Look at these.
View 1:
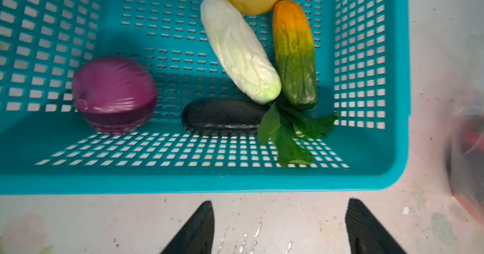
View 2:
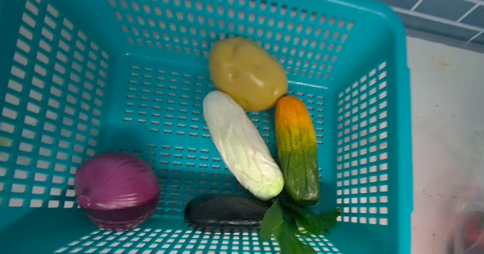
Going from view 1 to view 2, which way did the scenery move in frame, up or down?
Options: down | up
down
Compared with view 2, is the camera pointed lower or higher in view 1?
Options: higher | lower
lower
